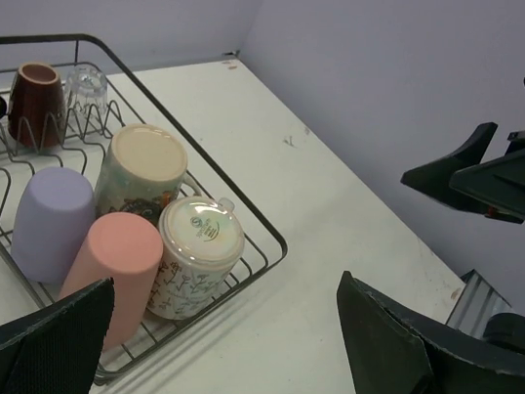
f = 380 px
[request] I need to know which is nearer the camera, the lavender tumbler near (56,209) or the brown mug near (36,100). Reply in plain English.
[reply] Of the brown mug near (36,100) and the lavender tumbler near (56,209), the one nearer the lens is the lavender tumbler.
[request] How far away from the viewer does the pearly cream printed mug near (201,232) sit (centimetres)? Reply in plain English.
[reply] The pearly cream printed mug near (201,232) lies at roughly 36.1 cm from the camera.
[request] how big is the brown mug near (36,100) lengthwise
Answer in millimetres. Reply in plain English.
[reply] Tip to tip, the brown mug near (36,100) measures about 99 mm.
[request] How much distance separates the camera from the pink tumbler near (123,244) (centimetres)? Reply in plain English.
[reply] The z-distance from the camera to the pink tumbler near (123,244) is 29.9 cm.
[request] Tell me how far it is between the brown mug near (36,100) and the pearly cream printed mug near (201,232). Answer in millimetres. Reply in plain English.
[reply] A string stretched from the brown mug near (36,100) to the pearly cream printed mug near (201,232) would measure 263 mm.
